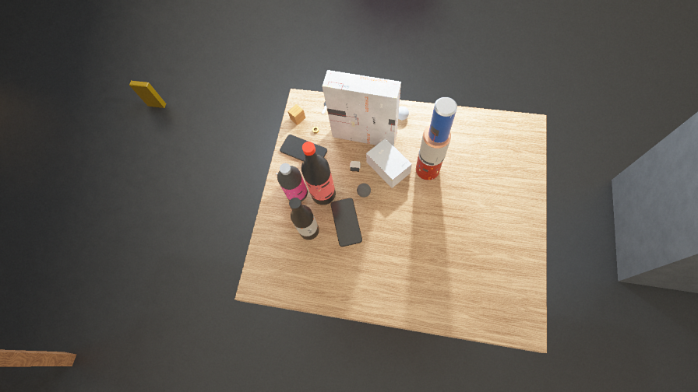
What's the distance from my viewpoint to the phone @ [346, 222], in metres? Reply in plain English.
Close to 1.24 metres.
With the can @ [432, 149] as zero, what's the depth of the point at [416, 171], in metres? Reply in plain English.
About 0.19 metres further away.
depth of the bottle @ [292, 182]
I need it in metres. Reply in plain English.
The camera is 1.17 metres from the bottle @ [292, 182].
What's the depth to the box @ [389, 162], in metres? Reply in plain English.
It's roughly 1.25 metres from the lens.
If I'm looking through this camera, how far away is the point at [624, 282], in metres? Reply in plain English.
The camera is 1.89 metres from the point at [624, 282].
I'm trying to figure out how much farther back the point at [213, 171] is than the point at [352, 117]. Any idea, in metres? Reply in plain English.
1.02 metres more distance.
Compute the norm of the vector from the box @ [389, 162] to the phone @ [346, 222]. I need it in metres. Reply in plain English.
Best guess: 0.22 metres.
